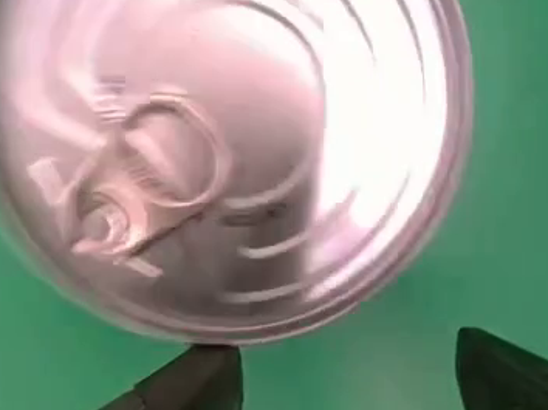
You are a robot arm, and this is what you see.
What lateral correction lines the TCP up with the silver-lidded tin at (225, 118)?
That's 0.024 meters left.

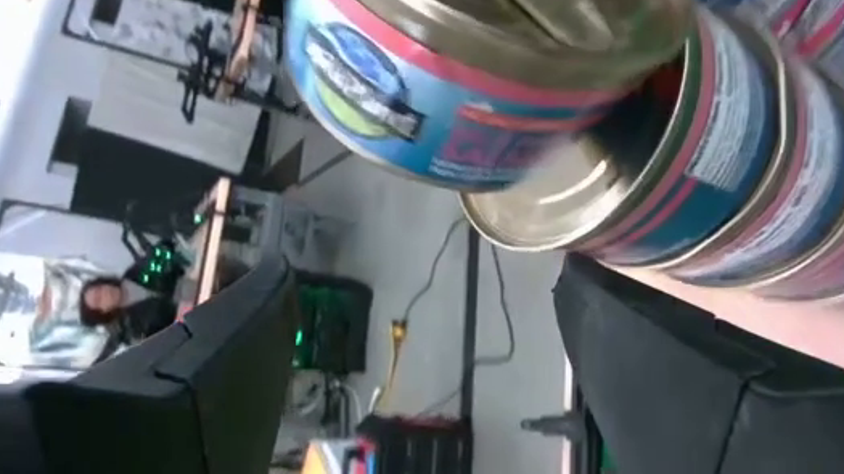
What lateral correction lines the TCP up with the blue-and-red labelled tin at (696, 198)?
That's 0.070 meters right.

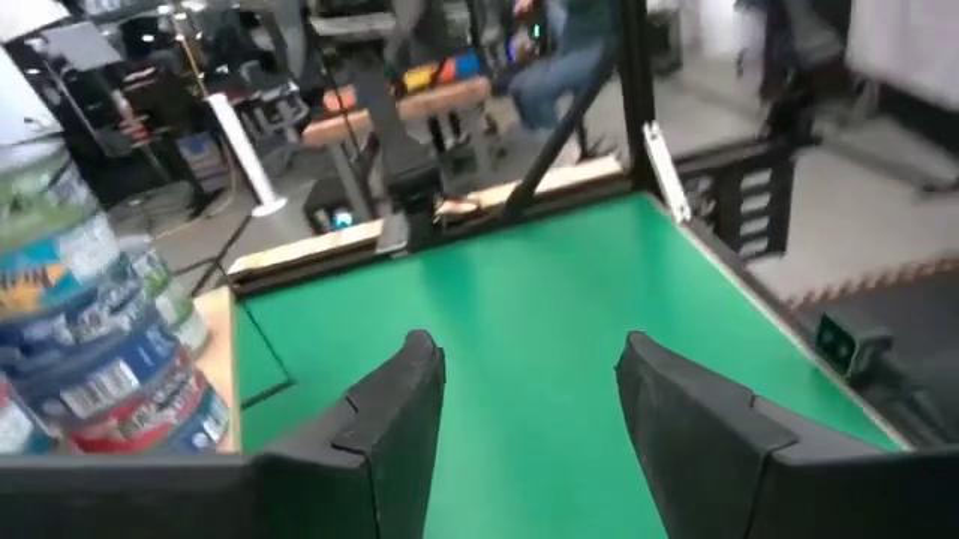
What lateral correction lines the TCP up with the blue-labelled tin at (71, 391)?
That's 0.216 meters left.

